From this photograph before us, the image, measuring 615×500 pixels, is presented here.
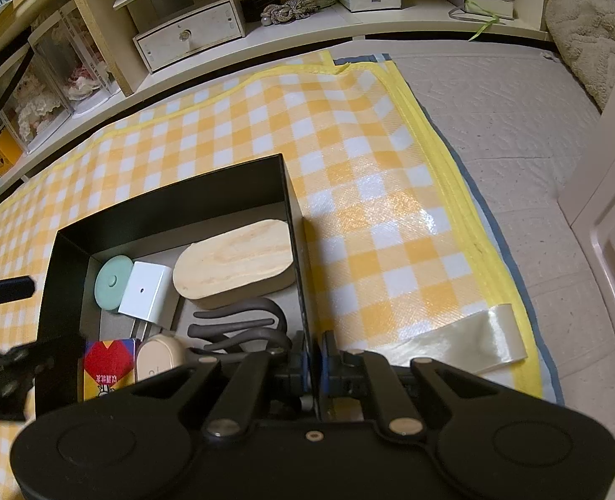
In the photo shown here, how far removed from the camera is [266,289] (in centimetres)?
20.3

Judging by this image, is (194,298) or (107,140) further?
(107,140)

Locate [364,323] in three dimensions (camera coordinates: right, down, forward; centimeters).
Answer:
(3.4, 4.5, 18.6)

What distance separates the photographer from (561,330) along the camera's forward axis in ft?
0.562

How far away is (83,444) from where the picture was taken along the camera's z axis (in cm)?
3.8

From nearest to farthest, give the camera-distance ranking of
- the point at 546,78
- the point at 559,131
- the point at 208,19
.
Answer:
1. the point at 559,131
2. the point at 546,78
3. the point at 208,19

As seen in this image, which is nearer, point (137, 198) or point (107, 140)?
point (137, 198)

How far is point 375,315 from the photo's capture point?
0.186 m

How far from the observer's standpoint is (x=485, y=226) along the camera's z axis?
0.202 metres

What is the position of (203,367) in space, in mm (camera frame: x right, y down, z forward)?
(-30, 33, 82)

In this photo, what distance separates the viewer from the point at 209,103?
31.9cm

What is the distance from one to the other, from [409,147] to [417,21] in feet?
0.968

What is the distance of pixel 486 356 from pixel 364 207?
0.131m

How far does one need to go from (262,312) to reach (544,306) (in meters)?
0.204

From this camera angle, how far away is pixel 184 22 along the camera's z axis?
0.363 metres

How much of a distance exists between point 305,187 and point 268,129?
0.082m

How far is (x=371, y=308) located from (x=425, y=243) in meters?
0.058

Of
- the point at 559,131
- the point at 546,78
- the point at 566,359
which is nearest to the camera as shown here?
the point at 566,359

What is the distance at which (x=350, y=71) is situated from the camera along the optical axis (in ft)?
0.926

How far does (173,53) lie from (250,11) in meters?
0.156

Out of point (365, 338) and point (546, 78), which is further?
point (546, 78)

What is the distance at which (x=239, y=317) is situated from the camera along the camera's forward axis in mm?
172

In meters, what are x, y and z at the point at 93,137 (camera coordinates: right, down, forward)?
(-0.297, -0.158, 0.337)
